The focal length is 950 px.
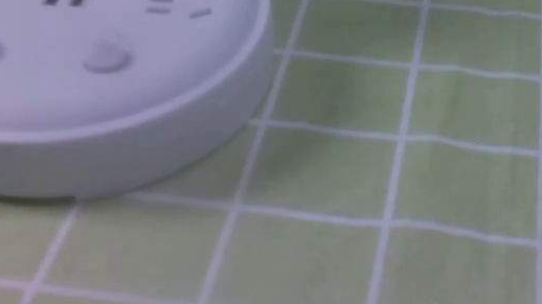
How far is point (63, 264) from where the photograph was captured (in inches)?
11.46

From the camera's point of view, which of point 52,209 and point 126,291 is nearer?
point 126,291

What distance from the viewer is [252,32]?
1.060 feet

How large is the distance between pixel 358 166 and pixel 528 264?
0.066 m

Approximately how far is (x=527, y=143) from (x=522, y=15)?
0.074 metres

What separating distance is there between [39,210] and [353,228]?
3.79 inches

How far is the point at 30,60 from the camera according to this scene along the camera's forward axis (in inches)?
12.17

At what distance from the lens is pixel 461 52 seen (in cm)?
35.2

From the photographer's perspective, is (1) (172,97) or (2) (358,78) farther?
(2) (358,78)

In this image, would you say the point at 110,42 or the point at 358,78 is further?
the point at 358,78

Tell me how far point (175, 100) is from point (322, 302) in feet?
0.255

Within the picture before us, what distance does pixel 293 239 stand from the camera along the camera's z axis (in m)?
0.293

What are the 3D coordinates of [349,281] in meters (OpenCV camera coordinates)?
(0.023, 0.038, 0.280)

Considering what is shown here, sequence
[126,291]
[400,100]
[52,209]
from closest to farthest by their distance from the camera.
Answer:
1. [126,291]
2. [52,209]
3. [400,100]

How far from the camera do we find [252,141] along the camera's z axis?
1.063 feet

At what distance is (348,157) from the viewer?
0.317 metres

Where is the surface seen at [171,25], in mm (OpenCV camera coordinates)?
(-33, -42, 321)

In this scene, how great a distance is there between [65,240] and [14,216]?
2.0 cm

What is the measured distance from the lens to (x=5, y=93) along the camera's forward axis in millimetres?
300

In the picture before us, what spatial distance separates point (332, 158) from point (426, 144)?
1.28 inches

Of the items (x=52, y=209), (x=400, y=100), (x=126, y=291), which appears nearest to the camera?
(x=126, y=291)

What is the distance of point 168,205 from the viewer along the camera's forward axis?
30.6cm

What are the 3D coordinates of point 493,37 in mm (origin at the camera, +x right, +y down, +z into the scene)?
(86, -45, 359)
